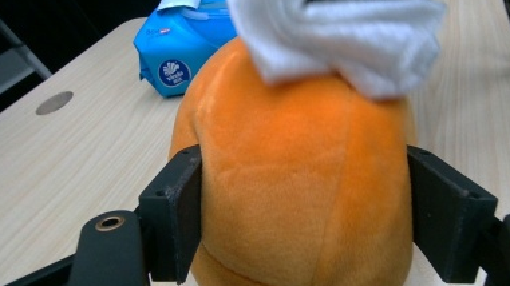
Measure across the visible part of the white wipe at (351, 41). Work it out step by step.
Real size: about 5.5 cm
Endpoints: (238, 30), (437, 50)
Size in pixels = sqrt((437 - 238)^2 + (50 - 30)^2) = 200 px
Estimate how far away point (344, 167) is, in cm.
6.9
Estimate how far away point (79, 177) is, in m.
0.268
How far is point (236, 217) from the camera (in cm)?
7.4
